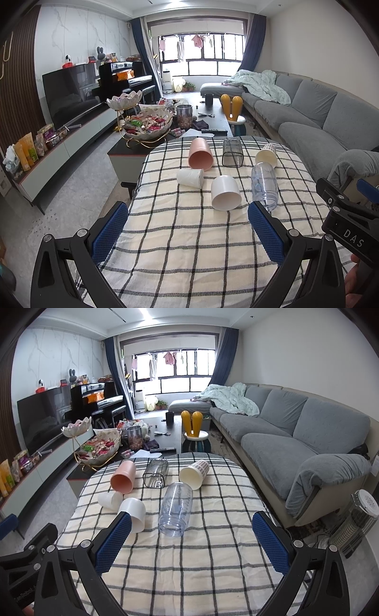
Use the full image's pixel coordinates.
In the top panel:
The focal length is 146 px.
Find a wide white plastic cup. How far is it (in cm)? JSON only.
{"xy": [225, 193], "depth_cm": 29.0}
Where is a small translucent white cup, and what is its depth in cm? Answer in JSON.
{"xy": [190, 178], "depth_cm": 36.4}
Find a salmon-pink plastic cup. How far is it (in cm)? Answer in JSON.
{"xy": [200, 155], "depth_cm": 43.5}
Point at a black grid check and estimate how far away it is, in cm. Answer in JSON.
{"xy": [189, 248], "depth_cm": 25.2}
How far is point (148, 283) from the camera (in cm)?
18.7
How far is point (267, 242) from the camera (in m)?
0.071
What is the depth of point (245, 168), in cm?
44.1
